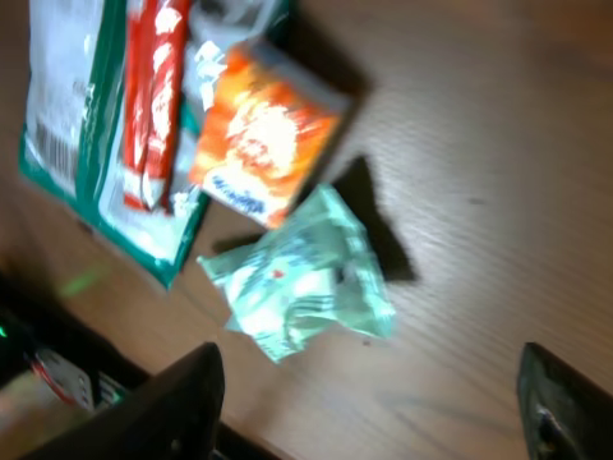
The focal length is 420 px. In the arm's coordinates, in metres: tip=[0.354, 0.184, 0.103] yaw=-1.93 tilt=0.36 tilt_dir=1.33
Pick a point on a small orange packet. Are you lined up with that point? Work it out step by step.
Small orange packet: at (275, 114)
Where the gripper would land: (456, 198)
Error right in the image ≈ -0.073 m
Error up in the image ≈ 0.038 m
Image right, in the arm's axes = (cos(yaw), sin(yaw)) = (cos(-1.93), sin(-1.93)) = (-0.352, -0.936)
Image up, in the arm's axes = (-sin(yaw), cos(yaw)) = (0.936, -0.352)
Move = error right · image right + error up · image up = -0.073 · (-0.352, -0.936) + 0.038 · (0.936, -0.352) = (0.061, 0.055) m
Goal = tip + move = (0.354, 0.184) + (0.061, 0.055) = (0.415, 0.239) m
Length of the move = √(0.061² + 0.055²) = 0.082 m
Lined up (within 0.02 m)? 0.082 ≥ 0.02, so no
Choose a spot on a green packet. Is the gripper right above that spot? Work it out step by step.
Green packet: at (300, 283)
Where the gripper would land: (456, 198)
Error right in the image ≈ -0.068 m
Error up in the image ≈ -0.046 m
Image right, in the arm's axes = (cos(yaw), sin(yaw)) = (cos(-1.93), sin(-1.93)) = (-0.352, -0.936)
Image up, in the arm's axes = (-sin(yaw), cos(yaw)) = (0.936, -0.352)
Move = error right · image right + error up · image up = -0.068 · (-0.352, -0.936) + (-0.046) · (0.936, -0.352) = (-0.019, 0.080) m
Goal = tip + move = (0.354, 0.184) + (-0.019, 0.080) = (0.335, 0.264) m
Length of the move = √((-0.019)² + 0.080²) = 0.082 m
Lined up (within 0.02 m)? 0.082 ≥ 0.02, so no
